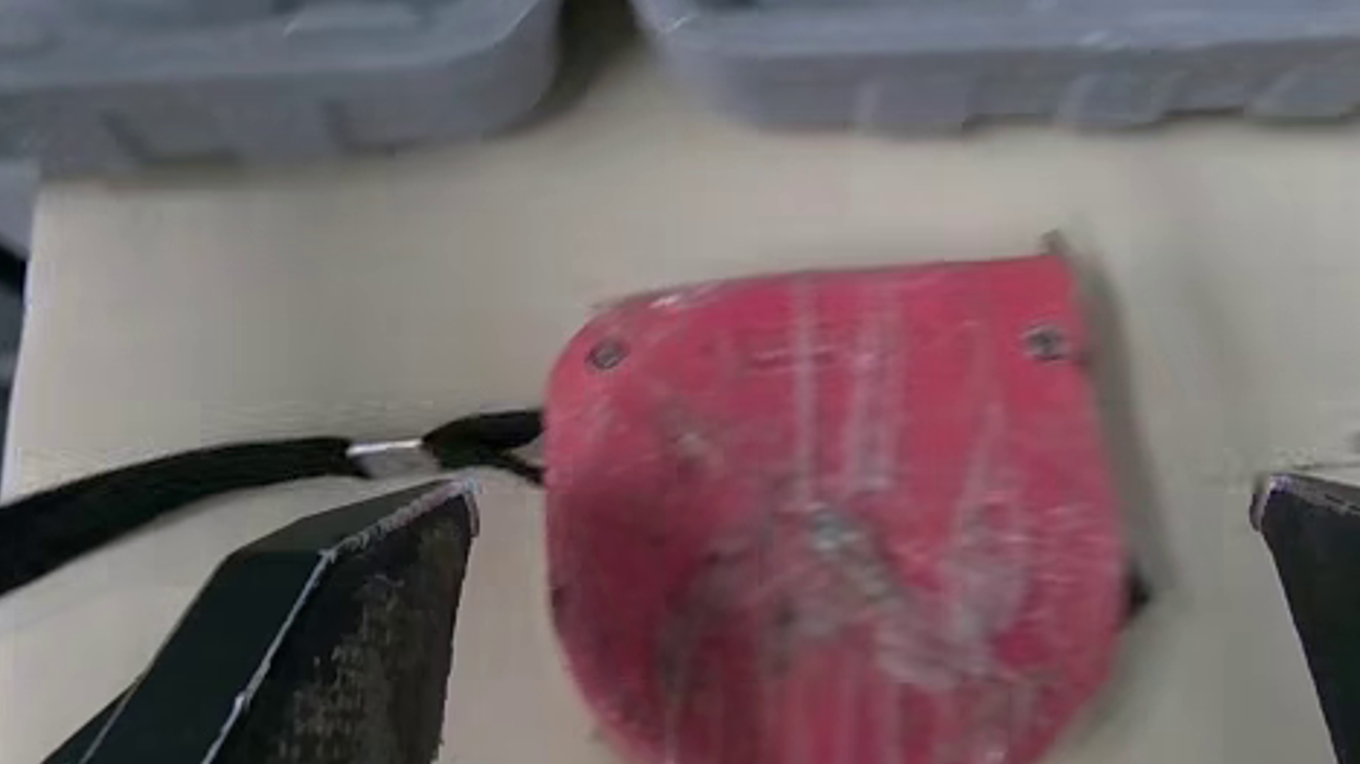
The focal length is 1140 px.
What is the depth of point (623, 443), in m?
0.121
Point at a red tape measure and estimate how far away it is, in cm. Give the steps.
Position in the image: (832, 530)
Edges: (547, 582), (1121, 515)
Span in pixels = √((1121 - 547)² + (582 - 515)²) = 578 px
Real span ≈ 6.1 cm
Depth = focal length × real span / span in pixels = 1140 × 6.1 / 578 = 12.0 cm
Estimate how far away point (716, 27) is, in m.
0.139
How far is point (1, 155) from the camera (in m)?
0.141
